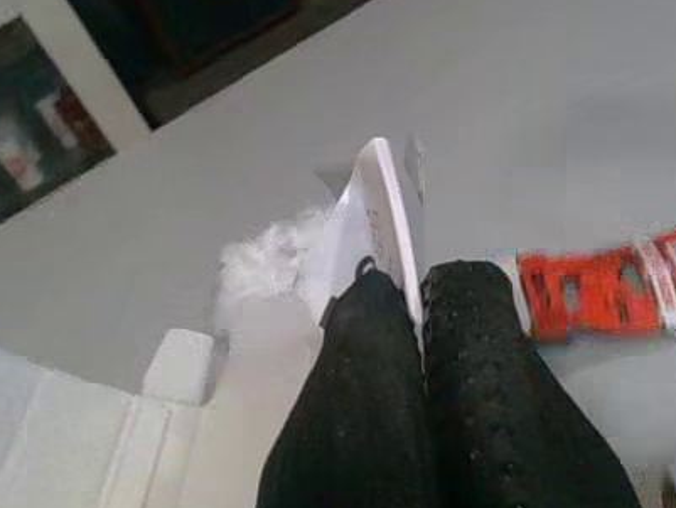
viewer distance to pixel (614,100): 34.7cm
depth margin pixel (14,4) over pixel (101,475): 76.9cm
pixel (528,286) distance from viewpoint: 25.9cm
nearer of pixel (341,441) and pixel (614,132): pixel (341,441)
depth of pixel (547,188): 31.2cm
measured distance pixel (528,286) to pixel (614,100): 14.4cm
